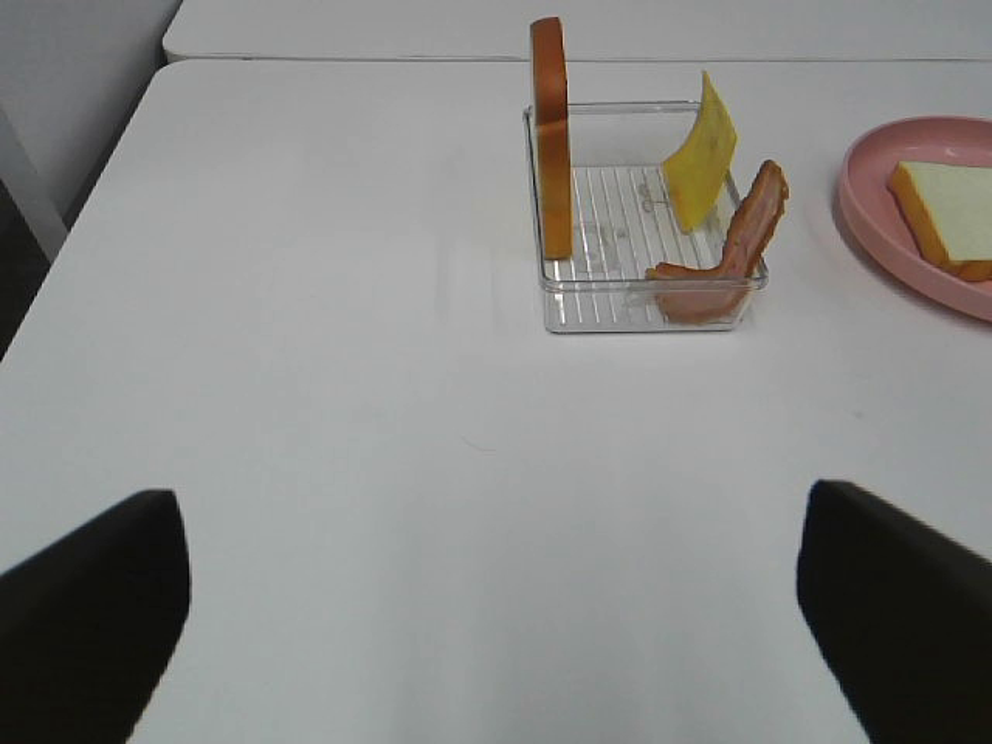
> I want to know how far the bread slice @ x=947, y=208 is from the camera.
Depth: 52.0 cm.
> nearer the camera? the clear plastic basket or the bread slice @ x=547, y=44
It looks like the bread slice is nearer.
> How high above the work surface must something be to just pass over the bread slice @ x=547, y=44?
Its top is 12.9 cm up.
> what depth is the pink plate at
54.5 cm, roughly.
